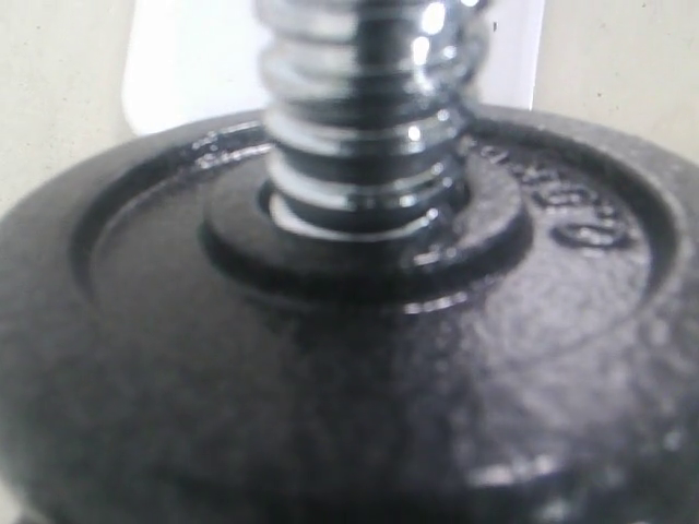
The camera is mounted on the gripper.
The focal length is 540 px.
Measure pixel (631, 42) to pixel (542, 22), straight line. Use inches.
1.6 in.
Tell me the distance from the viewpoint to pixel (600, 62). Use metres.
0.256 m.
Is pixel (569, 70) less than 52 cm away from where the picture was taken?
Yes.
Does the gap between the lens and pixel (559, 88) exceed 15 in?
No.
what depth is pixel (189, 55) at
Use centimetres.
29.4 cm.
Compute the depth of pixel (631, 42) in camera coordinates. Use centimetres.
25.5 cm.
